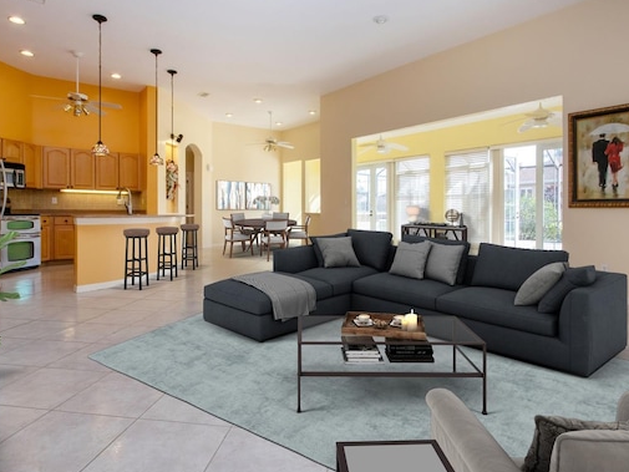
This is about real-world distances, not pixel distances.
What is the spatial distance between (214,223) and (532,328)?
9.67 m

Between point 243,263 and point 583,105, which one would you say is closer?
point 583,105

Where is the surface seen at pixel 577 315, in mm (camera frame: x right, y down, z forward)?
(1725, 526, 2814)

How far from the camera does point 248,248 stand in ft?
36.7

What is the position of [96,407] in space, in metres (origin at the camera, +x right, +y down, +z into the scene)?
(-1.25, 0.98, 2.37)

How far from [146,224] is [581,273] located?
5.90 m

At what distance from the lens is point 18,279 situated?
6451 millimetres

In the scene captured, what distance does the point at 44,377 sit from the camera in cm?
278

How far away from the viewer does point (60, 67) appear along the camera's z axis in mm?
7326

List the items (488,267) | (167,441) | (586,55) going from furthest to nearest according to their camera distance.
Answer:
(586,55) → (488,267) → (167,441)

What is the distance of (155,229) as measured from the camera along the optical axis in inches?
273

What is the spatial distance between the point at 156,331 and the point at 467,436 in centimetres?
336

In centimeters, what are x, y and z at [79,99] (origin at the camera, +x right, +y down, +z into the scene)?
(-316, -183, 566)

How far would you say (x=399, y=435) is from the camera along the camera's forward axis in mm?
2092

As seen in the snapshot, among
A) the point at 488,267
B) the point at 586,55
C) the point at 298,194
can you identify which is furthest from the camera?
the point at 298,194

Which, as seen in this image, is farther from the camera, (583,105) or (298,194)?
(298,194)

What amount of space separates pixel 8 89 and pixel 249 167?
614cm

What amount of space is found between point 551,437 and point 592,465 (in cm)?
15

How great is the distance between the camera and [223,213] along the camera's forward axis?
11841 millimetres

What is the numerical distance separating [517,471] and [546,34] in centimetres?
592

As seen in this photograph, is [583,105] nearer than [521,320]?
No

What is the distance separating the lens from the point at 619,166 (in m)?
4.83

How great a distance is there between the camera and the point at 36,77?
7.77 metres
